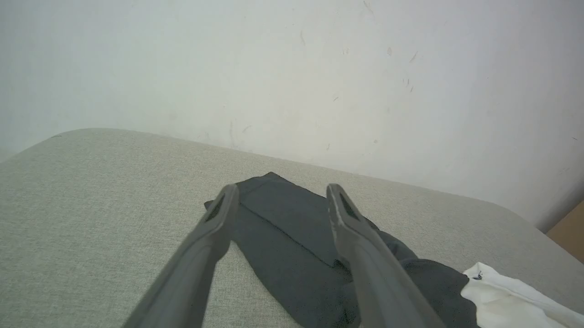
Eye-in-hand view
The actual distance between the surface at (316, 208) and the surface at (358, 32) is close to 40.4 cm.
The estimated depth of the surface at (358, 32) from the camera is 48.5 cm.
From where the picture was taken, the surface at (194, 33) is about 46.5 cm away.
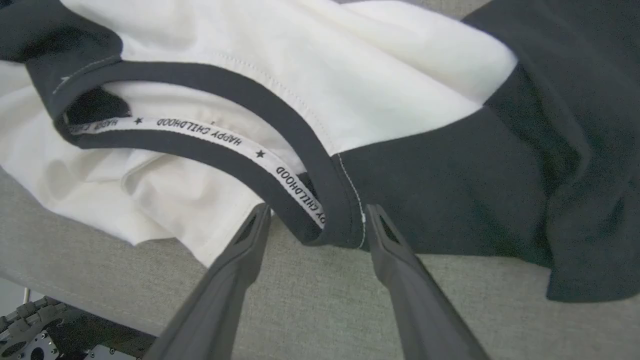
The actual distance between the surface at (323, 333) and the surface at (408, 51) is close to 15.2 cm.
The estimated depth of the surface at (118, 114) from the camera is 13.1 cm.
From where the picture was taken, the surface at (389, 249) is about 8.3 cm away.
